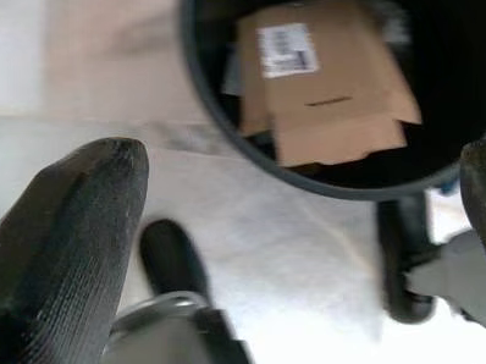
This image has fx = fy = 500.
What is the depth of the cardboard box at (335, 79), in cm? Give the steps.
Physical size ≈ 15.4 cm
Edges: (243, 94), (400, 70)
Apparent size = √((400 - 243)² + (94 - 70)²) = 159 px
Distance from the camera = focal length × physical size / apparent size = 500 × 15.4 / 159 = 48.4 cm
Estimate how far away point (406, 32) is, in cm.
53.7
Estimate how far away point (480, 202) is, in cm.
9.4
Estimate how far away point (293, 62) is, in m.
0.502
